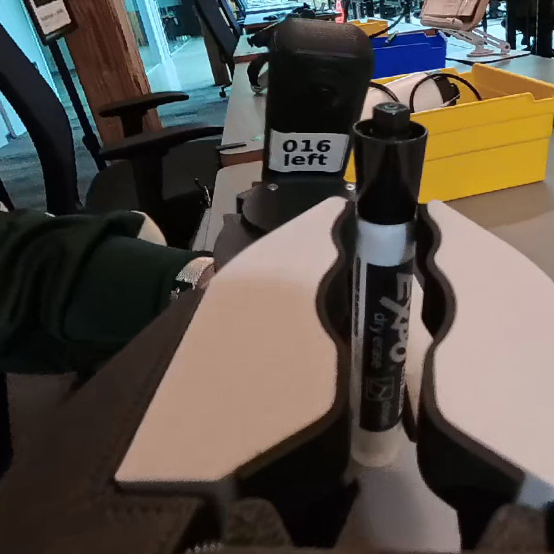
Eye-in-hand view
> what is distance of the spot at (319,241) to the camera
No need to be exact.
11 cm, roughly.
> Tell me the distance from the viewpoint to the marker at (382,320). No need to be exact.
Looks like 14 cm.
> Checking: how far is the spot at (0,125) from my camera right now? No need to be exact.
Looks like 505 cm.
> Guess how far the spot at (491,95) is from the lens. No need to be exact.
Its depth is about 61 cm.
